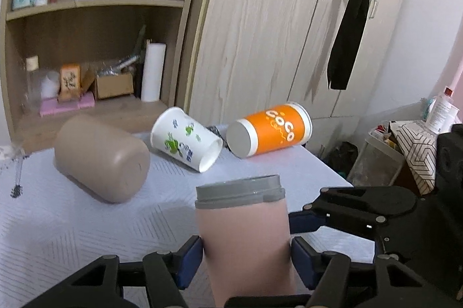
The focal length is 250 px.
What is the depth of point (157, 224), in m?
0.250
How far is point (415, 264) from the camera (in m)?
0.112
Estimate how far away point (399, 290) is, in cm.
6.2
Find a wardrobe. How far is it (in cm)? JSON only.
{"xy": [262, 47], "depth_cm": 66.4}
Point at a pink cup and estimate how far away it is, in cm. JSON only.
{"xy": [242, 215], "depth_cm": 13.3}
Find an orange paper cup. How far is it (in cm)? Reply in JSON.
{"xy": [283, 126], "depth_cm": 39.4}
